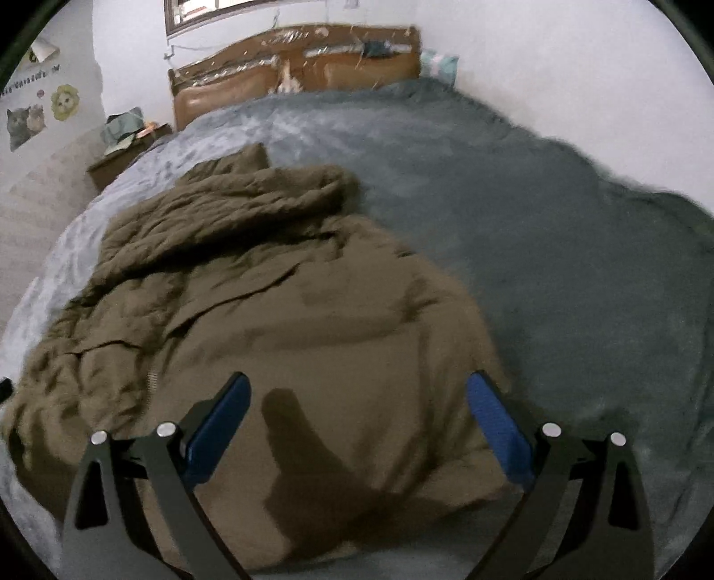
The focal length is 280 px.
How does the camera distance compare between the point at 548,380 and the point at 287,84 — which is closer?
the point at 548,380

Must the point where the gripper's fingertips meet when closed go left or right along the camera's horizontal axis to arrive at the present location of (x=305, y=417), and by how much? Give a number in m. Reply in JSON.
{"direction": "left", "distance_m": 0.029}

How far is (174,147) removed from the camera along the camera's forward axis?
1.004 m

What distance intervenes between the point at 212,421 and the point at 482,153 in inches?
28.57

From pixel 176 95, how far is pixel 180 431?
234.6 centimetres

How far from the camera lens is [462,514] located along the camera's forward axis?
12.8 cm

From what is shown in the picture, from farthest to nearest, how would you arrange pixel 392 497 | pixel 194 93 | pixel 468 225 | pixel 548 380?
pixel 194 93, pixel 468 225, pixel 548 380, pixel 392 497

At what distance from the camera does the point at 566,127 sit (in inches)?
24.18

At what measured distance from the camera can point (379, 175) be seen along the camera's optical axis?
0.497 m

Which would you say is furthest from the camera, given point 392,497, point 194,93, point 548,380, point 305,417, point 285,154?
point 194,93

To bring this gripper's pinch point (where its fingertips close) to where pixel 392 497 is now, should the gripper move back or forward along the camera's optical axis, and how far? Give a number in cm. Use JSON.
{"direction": "back", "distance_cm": 2.3}

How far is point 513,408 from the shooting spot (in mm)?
77

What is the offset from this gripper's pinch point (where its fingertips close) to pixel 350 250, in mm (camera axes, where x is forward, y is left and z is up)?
(149, 10, 82)

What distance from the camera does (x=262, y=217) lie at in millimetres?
301

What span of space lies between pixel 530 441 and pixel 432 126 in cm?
93.6

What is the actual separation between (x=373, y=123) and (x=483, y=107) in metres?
0.644

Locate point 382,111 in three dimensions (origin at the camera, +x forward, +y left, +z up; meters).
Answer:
(0.955, -0.101, 0.766)

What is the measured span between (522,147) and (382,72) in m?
1.363

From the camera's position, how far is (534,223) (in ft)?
1.192

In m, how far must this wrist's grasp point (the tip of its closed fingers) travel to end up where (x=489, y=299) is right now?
0.203

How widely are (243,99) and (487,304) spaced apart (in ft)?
6.534

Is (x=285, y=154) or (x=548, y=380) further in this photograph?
(x=285, y=154)

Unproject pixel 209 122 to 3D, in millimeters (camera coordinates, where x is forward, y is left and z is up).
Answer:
(1150, 833, 972)

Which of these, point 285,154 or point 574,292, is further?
point 285,154

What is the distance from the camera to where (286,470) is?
0.112 meters

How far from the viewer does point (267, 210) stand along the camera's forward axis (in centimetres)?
30.3

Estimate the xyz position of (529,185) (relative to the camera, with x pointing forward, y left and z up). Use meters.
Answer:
(0.451, -0.348, 0.225)
